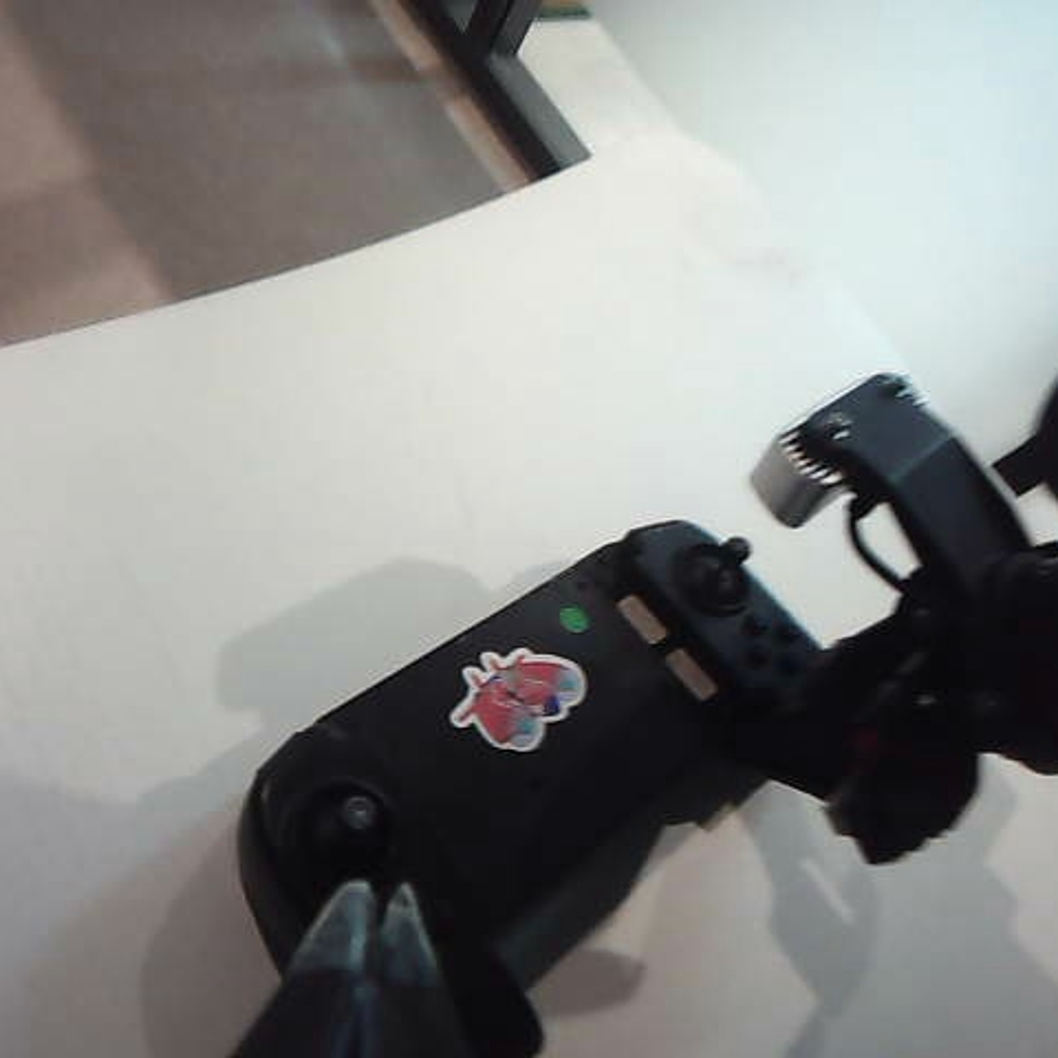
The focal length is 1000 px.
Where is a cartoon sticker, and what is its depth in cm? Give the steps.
Position in the image: (521, 693)
Edges: (465, 682), (565, 714)
Span in pixels = sqrt((565 - 465)**2 + (714 - 682)**2) = 105 px
Real span ~ 3.6 cm
Distance = focal length * real span / span in pixels = 1000 * 3.6 / 105 = 34.3 cm
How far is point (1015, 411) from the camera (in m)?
1.143
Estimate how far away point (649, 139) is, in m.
0.548
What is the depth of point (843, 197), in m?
1.229
